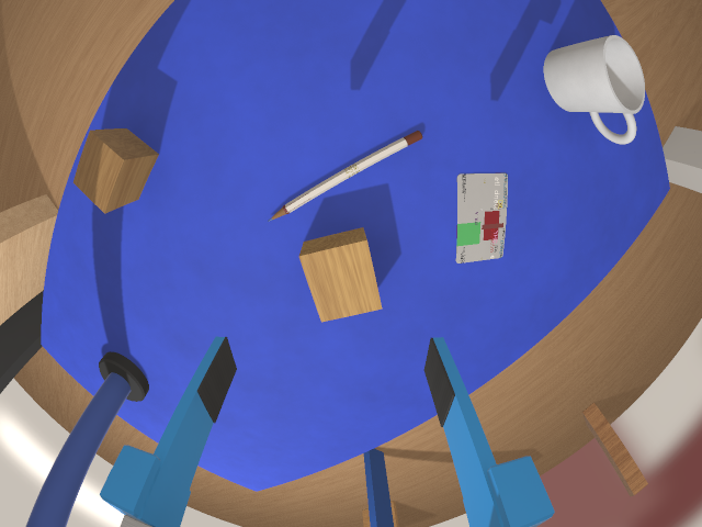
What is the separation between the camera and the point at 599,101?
0.142 m

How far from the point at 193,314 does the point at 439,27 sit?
0.368m

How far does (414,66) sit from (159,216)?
0.871ft

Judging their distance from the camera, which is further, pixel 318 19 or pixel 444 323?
pixel 444 323

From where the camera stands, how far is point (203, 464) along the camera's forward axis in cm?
42.8

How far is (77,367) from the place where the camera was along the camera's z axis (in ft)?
1.032

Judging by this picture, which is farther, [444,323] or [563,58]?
[444,323]

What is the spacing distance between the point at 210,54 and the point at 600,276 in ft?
1.685

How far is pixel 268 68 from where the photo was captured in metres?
0.183

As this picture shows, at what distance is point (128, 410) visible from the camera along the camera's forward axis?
1.165 feet

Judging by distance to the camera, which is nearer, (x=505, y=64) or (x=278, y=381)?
(x=505, y=64)

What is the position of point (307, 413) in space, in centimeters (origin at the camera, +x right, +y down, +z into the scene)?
(-5.9, 20.3, 34.4)

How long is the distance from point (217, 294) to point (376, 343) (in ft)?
0.573

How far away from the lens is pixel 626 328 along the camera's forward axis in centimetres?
137.3

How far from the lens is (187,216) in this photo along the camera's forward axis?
0.229m

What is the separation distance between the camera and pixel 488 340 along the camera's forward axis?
0.307 meters

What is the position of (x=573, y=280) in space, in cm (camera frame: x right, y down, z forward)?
(28.2, 2.2, 28.0)
